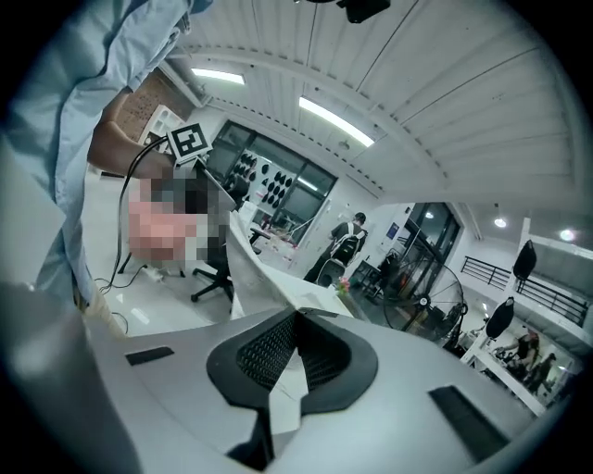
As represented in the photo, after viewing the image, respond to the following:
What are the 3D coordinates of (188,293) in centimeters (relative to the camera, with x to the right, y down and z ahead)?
(-100.9, 48.8, 106.1)

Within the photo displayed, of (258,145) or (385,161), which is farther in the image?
(258,145)

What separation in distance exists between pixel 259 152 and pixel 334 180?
2151mm

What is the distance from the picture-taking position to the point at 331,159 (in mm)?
3091

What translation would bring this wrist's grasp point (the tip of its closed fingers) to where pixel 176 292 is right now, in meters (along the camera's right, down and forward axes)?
(-1.071, 0.409, 0.870)

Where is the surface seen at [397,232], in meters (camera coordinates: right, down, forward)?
(2.916, -0.220, 3.565)

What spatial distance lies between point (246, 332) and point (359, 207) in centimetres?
379.5

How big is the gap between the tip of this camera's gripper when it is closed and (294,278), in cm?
76.2

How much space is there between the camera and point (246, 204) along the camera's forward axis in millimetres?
2926

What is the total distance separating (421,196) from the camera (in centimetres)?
208.3

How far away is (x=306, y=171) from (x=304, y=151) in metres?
0.530

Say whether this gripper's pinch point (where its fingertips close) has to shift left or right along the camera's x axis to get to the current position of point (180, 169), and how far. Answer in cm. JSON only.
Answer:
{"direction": "left", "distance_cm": 18.9}

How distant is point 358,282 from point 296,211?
2572mm

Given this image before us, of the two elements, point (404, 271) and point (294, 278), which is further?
point (404, 271)

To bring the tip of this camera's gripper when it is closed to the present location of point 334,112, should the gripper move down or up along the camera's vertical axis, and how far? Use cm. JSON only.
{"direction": "up", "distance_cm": 171.1}

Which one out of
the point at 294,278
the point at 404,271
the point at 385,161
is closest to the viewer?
the point at 294,278

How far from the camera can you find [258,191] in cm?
295.2

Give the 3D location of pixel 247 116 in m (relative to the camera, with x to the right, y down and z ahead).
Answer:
(-1.245, -3.118, 2.720)

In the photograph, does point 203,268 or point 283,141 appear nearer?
point 203,268

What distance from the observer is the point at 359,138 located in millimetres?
1617

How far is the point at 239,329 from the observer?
7.4 cm

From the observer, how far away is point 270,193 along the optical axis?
353.6 centimetres

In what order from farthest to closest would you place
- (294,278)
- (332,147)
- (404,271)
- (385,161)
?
(404,271), (332,147), (385,161), (294,278)

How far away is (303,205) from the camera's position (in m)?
3.629

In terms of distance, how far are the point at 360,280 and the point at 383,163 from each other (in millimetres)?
2978

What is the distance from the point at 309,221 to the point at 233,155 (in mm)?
2744

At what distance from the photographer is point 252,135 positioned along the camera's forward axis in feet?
10.485
